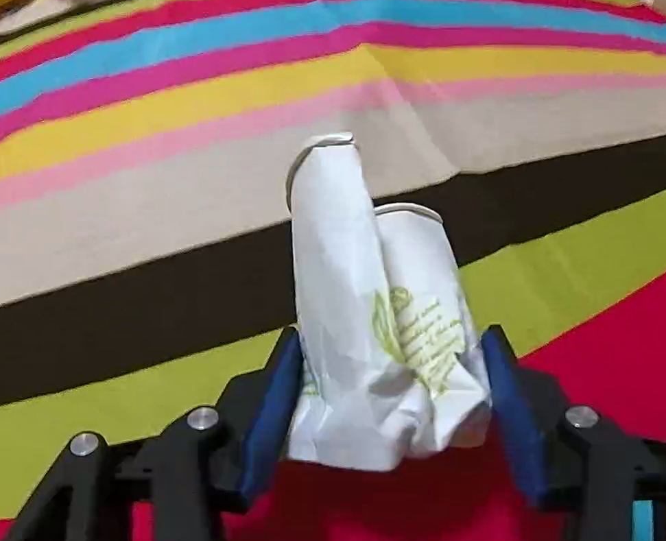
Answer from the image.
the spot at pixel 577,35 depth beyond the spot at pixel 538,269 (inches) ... 7
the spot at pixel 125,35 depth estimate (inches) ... 11
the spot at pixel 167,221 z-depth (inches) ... 7
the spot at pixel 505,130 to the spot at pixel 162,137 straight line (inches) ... 7
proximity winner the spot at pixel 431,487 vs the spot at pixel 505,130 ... spot at pixel 431,487
